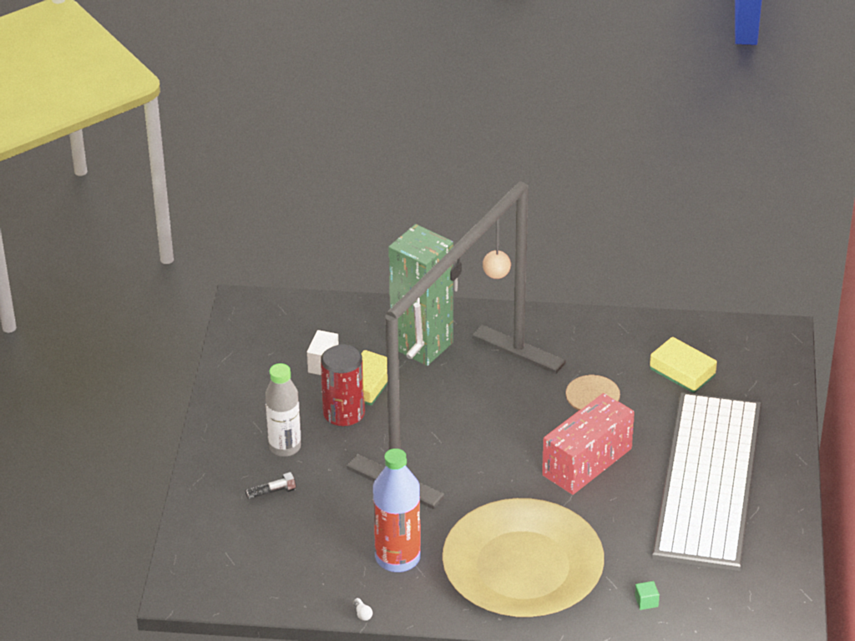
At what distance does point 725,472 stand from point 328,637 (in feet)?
2.21

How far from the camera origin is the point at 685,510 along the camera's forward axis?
360.7 cm

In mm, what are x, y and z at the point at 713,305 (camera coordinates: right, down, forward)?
(600, -32, 5018)

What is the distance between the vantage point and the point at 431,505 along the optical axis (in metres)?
3.63

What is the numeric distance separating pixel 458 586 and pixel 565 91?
2.32 m

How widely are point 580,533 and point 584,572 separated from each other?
0.245 feet

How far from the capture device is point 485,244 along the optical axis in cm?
517.5

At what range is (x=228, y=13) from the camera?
5.85 metres

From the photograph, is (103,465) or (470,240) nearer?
(470,240)

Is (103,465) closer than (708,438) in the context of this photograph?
No

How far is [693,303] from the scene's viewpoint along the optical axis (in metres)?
5.02

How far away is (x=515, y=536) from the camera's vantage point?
3.59 m

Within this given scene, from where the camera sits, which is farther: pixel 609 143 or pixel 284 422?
pixel 609 143

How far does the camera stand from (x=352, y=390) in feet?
12.21

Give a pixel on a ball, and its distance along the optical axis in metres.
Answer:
(496,264), 3.683 metres

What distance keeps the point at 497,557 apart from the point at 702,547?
30.5cm

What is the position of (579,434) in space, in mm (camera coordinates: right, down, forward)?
(232, 173, 3640)

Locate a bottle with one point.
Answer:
(397, 515)

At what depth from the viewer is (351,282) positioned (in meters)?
5.08
